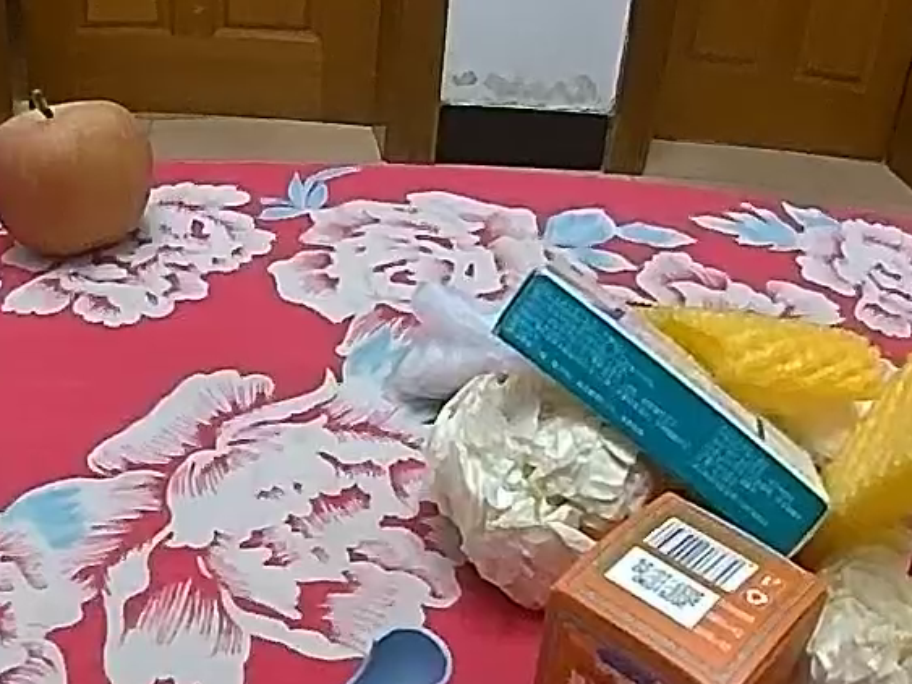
> Which side of the frame, right or left, holds the small orange cardboard box at 671,639?
Right
> If the robot shifts sideways to the camera's right, does it go toward or away from the small orange cardboard box at 671,639?
Toward
